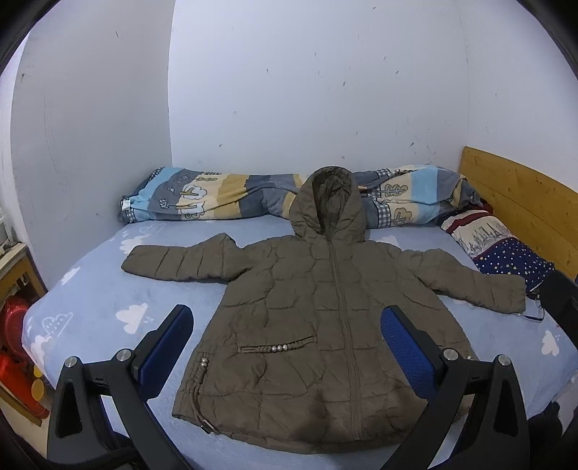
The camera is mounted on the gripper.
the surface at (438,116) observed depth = 98.6 centimetres
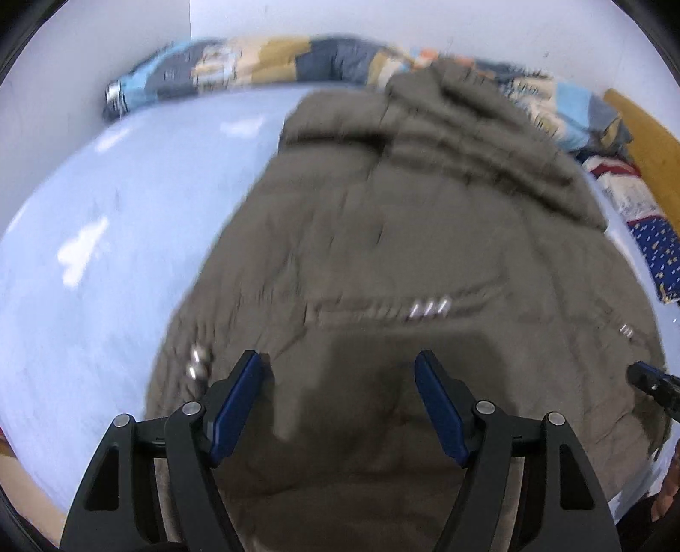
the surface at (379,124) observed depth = 22.7 centimetres
